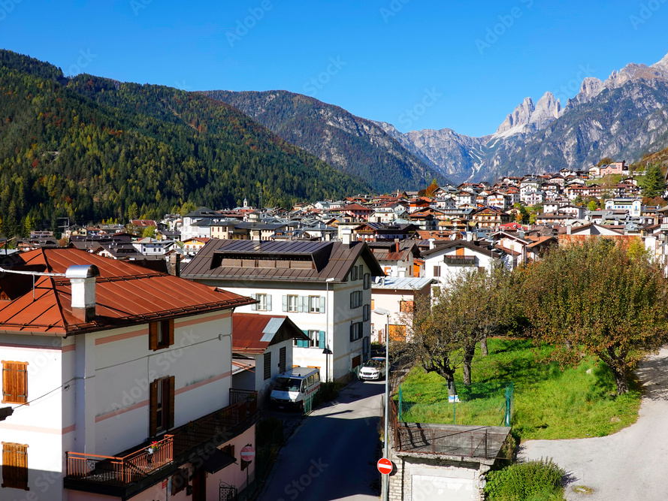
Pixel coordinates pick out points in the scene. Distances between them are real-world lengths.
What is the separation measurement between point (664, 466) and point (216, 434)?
14693 millimetres

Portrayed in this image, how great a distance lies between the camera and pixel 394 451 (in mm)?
21021

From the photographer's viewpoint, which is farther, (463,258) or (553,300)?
(463,258)

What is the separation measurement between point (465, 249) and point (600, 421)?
131 feet

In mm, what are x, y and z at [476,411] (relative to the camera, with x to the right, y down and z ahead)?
(5715, 6500, 23279)

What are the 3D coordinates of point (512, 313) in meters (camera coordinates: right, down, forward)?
(9.97, 3.54, 32.37)

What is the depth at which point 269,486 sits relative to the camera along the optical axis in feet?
75.1

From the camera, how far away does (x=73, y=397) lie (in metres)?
15.2

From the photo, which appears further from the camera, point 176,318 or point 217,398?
point 217,398

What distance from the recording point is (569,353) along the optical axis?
2719cm

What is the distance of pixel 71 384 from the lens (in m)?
15.1

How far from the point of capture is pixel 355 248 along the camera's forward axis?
4013 centimetres

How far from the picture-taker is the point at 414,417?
912 inches

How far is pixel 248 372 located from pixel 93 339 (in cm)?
1503

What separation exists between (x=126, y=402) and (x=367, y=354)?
1112 inches

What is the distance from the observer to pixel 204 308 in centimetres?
1976

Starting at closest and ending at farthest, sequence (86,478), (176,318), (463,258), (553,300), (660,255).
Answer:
(86,478)
(176,318)
(553,300)
(660,255)
(463,258)

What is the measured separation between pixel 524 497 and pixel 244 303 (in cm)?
1176

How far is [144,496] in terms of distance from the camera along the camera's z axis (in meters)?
15.8

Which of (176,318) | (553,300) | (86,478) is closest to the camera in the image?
(86,478)

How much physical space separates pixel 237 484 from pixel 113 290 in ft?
28.7

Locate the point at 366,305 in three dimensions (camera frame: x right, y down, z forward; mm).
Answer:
(2408, 4079, 43147)

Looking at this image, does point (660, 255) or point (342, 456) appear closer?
point (342, 456)
